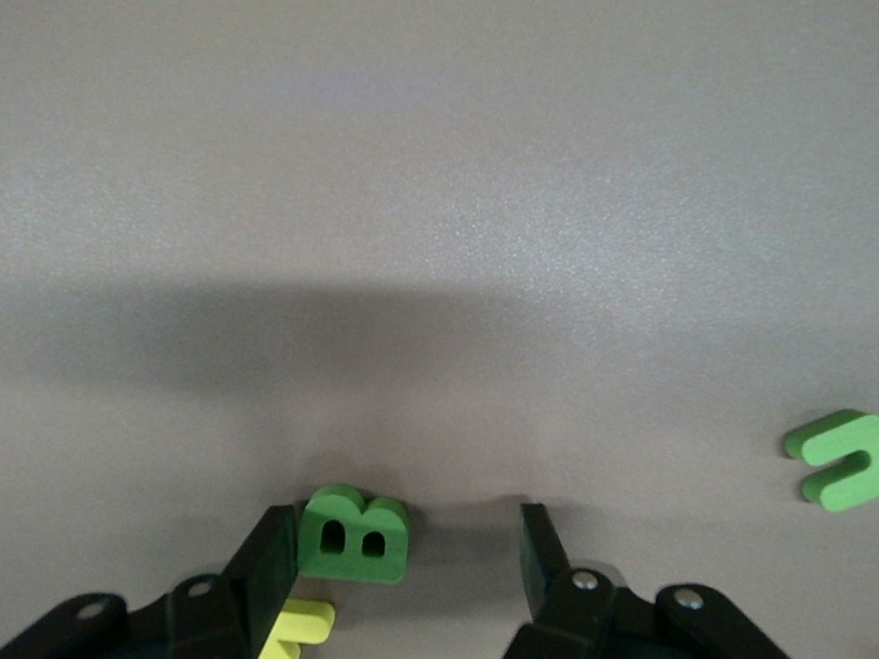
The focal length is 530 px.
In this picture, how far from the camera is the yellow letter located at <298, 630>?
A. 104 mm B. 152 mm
B
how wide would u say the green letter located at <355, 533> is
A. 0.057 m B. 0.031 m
B
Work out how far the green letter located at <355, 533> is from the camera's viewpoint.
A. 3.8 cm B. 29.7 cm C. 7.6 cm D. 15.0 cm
D
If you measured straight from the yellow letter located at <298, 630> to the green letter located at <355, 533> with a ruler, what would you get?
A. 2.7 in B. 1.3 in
B
